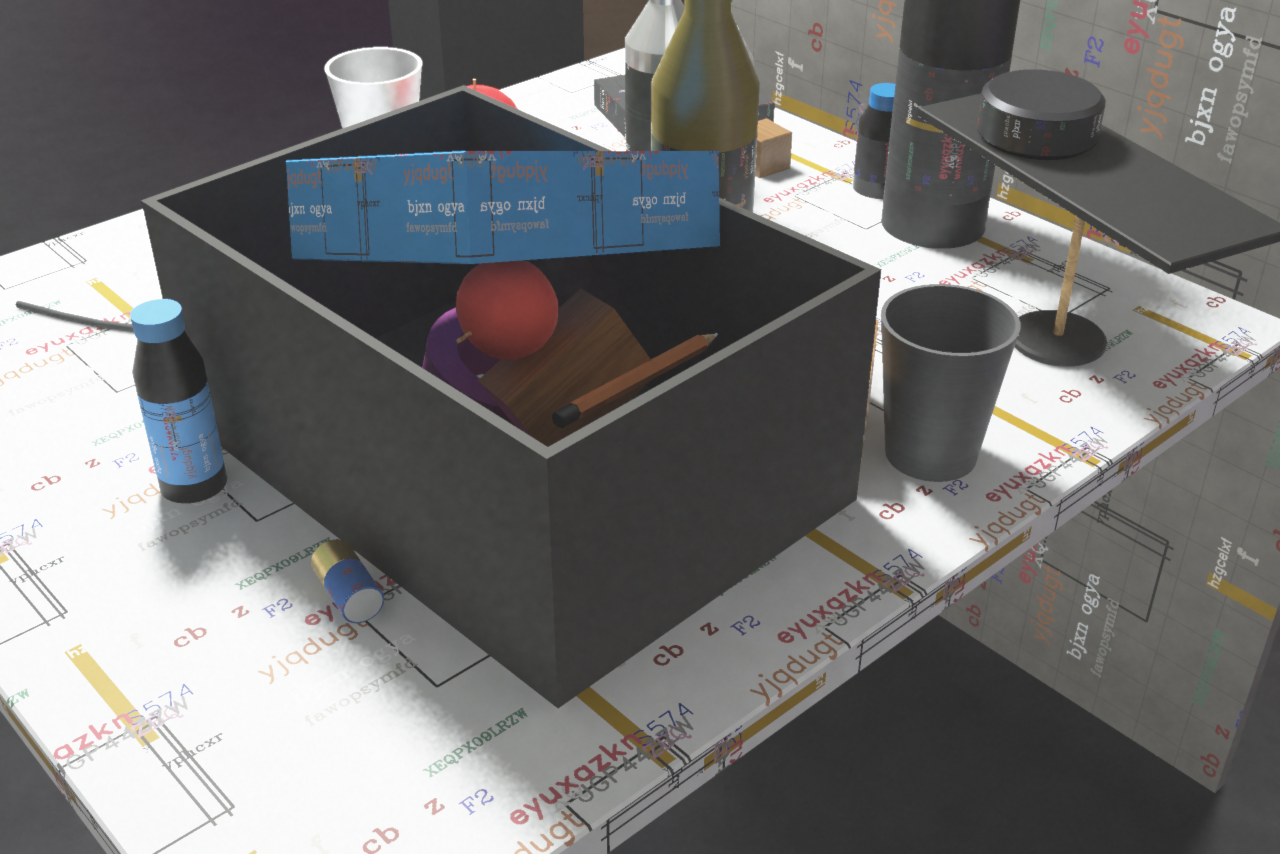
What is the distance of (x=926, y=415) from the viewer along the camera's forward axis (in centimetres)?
93.7

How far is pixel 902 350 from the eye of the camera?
918 mm

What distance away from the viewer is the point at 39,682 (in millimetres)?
824

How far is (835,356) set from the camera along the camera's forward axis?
0.862 meters

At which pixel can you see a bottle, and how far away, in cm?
(176, 405), 91.1 cm

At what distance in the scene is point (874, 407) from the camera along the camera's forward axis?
1042 millimetres

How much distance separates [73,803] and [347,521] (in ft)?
0.731

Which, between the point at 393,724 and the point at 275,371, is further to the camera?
the point at 275,371

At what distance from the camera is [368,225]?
832mm

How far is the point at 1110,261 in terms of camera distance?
1.212 metres

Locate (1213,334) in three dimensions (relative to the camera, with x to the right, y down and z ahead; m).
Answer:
(0.433, -0.070, 1.121)

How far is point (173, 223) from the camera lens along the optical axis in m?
0.907

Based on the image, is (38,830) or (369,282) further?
(38,830)

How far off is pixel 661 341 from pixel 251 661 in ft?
1.167

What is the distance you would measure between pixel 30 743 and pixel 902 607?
49.6cm

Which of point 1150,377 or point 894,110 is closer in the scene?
point 1150,377

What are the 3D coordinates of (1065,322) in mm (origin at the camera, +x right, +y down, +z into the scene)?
(316, -77, 1100)

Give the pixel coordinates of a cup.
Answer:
[938, 384]

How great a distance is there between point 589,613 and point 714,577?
106mm
